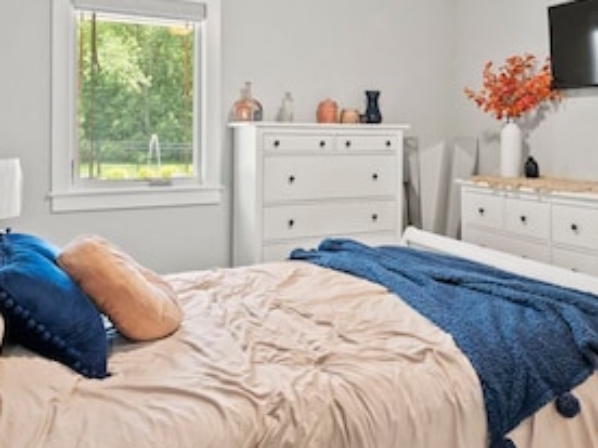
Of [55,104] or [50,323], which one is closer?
[50,323]

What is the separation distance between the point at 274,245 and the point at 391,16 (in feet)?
6.51

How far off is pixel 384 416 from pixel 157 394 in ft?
1.71

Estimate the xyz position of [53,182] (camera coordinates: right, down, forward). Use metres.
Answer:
(-1.38, -0.26, 3.89)

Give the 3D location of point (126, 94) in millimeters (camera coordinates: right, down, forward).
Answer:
(-1043, -828, 4060)

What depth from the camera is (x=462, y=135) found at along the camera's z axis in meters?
4.78

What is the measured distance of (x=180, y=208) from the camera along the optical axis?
4182 mm

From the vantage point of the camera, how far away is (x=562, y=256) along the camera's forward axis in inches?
126

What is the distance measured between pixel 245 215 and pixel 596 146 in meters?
2.20

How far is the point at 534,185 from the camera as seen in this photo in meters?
3.45

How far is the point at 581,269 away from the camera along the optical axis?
3091 mm

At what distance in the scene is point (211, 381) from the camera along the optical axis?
1617mm

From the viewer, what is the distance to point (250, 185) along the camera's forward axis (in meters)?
3.97

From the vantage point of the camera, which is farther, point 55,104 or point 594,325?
point 55,104

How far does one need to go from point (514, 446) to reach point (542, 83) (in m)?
2.76

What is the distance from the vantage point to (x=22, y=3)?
369cm

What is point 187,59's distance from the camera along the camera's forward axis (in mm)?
4143

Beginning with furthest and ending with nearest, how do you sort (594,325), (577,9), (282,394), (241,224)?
(241,224) → (577,9) → (594,325) → (282,394)

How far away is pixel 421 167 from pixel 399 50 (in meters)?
0.93

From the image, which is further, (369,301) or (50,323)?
(369,301)

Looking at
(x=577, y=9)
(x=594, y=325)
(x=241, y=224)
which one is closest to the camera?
(x=594, y=325)

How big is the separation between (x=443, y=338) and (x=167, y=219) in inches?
105

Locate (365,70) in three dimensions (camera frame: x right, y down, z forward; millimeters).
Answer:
(498, -1147, 4544)
